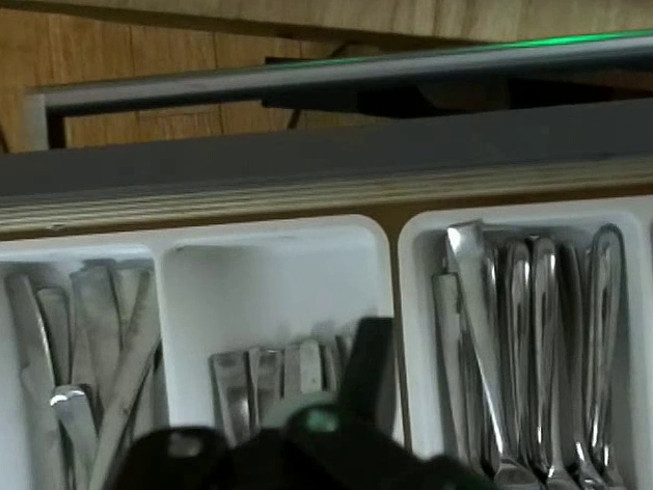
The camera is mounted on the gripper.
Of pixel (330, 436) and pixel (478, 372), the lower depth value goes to pixel (330, 436).
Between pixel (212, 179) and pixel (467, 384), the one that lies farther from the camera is pixel (467, 384).
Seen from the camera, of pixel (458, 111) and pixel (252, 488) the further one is pixel (458, 111).
